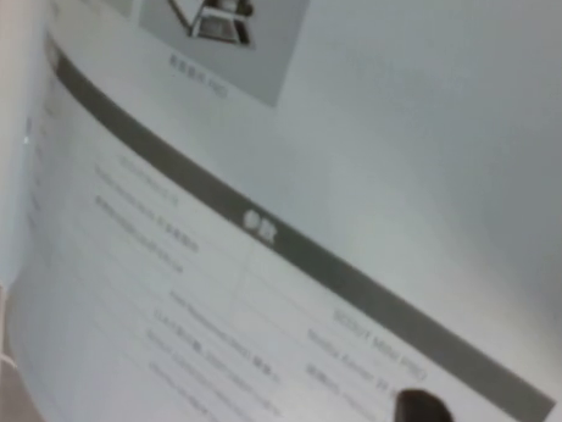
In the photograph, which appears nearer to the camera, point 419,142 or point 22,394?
point 419,142

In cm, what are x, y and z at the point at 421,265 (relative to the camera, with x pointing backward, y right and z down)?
(-16.2, 3.1, 1.2)

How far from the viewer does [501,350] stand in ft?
0.514

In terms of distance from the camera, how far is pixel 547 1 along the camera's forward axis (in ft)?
0.454

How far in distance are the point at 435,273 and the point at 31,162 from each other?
141 mm

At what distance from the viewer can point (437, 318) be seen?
16.2 cm

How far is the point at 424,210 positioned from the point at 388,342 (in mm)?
33

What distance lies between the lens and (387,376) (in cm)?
17.2

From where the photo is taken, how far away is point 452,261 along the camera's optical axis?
0.158 m

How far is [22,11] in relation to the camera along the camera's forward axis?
0.763 ft

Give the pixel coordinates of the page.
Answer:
(366, 125)

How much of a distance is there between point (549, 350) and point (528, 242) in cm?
2.3

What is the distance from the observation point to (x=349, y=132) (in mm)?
164

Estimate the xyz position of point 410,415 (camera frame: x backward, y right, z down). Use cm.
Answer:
(-10.5, 1.9, 2.9)

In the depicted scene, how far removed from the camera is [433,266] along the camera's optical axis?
0.160m
